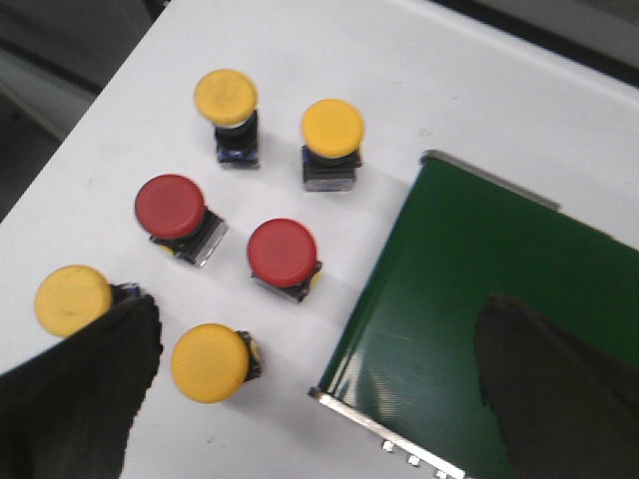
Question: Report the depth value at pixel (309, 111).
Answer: approx. 29.1 cm

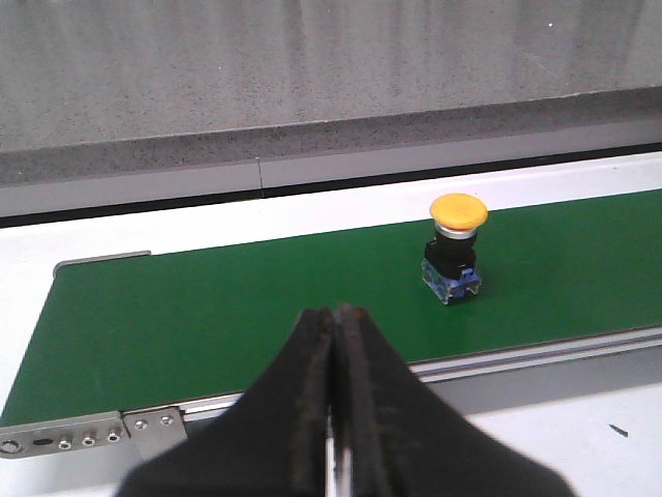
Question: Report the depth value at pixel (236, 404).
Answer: approx. 7.6 cm

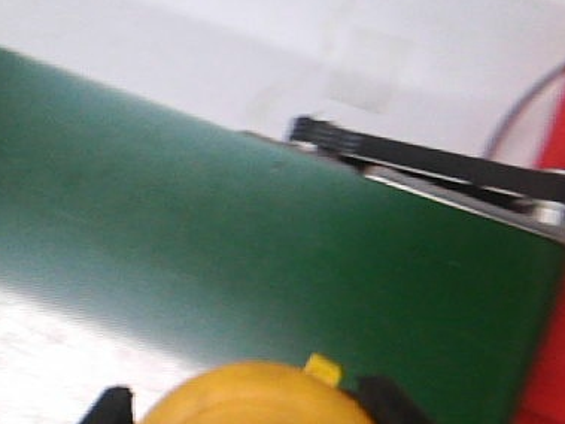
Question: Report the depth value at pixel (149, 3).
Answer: approx. 36.7 cm

